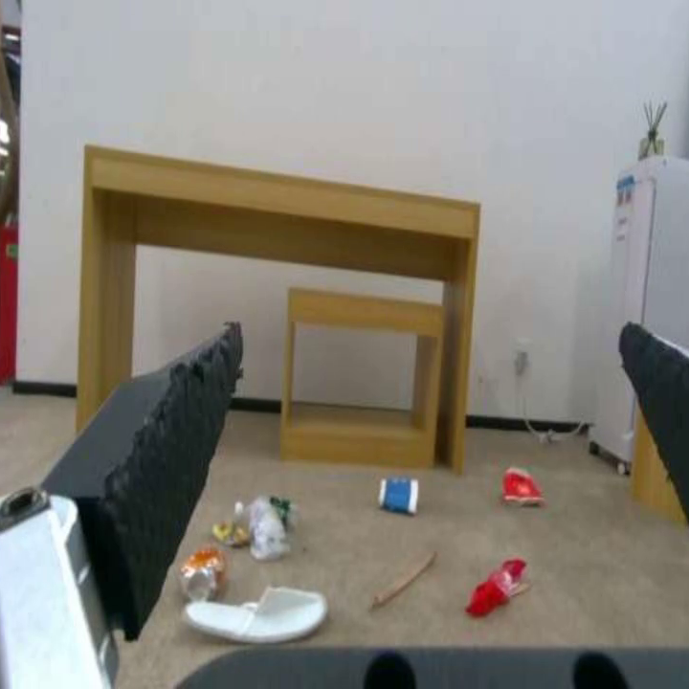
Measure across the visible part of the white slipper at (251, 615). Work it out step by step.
Physical span ≈ 25.5 cm
Opposite edges: (184, 615), (325, 615)
Span in the image = 325 − 184 = 141 px
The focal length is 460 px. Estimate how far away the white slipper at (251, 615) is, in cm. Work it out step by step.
Depth = focal length × physical span / span in the image = 460 × 25.5 / 141 = 83.2 cm
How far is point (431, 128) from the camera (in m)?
2.243
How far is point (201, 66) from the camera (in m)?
2.069
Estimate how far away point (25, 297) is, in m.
2.025
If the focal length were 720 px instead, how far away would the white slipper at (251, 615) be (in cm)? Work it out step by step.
Depth = focal length × physical span / span in the image = 720 × 25.5 / 141 = 130.2 cm
